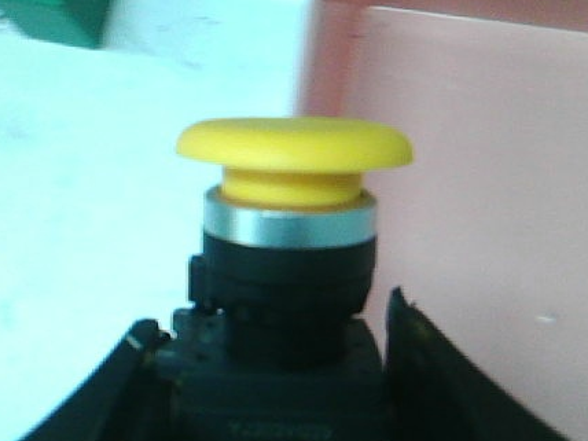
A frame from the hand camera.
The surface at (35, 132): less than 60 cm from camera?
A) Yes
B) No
A
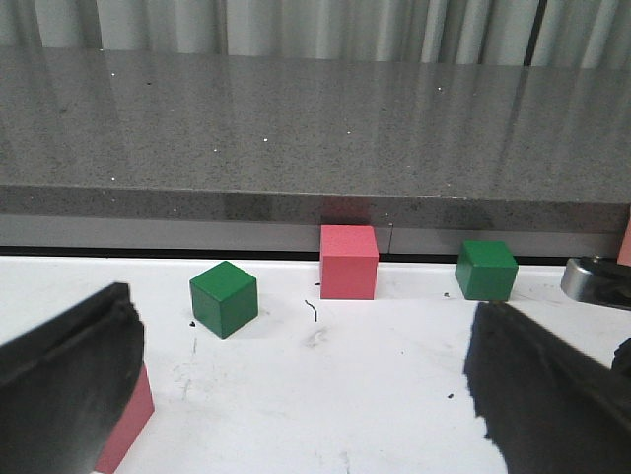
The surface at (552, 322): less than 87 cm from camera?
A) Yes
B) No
A
